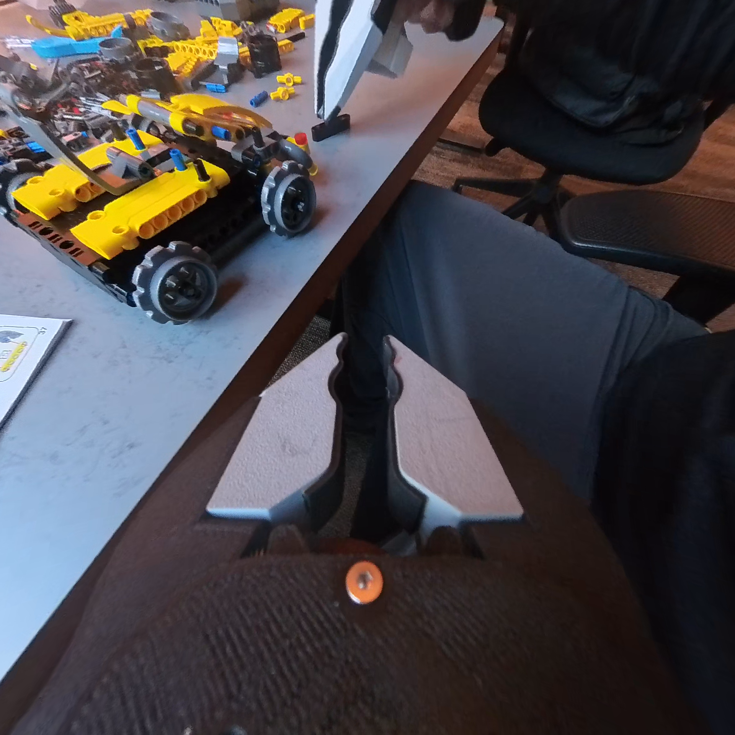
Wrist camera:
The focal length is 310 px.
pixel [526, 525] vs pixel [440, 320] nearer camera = pixel [526, 525]
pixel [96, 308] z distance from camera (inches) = 6.5
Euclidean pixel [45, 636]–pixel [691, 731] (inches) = 6.6
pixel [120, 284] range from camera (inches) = 5.6
